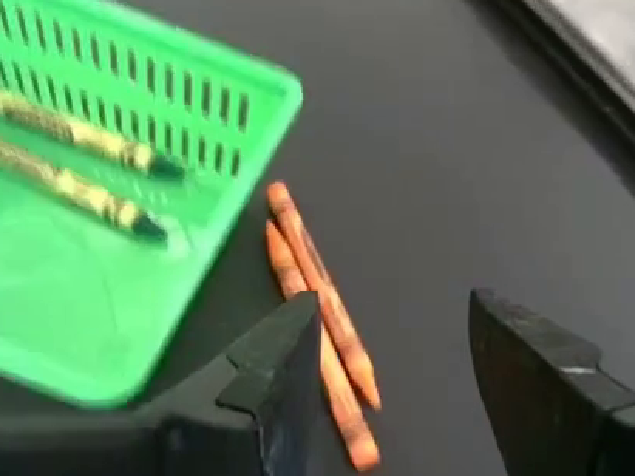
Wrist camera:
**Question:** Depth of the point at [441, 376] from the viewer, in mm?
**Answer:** 182

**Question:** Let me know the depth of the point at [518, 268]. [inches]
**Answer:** 8

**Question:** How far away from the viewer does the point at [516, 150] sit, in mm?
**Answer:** 254

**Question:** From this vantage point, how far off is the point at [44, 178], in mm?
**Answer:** 187

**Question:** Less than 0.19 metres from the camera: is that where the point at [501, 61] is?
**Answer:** Nope.

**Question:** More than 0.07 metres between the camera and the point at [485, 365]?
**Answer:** Yep.

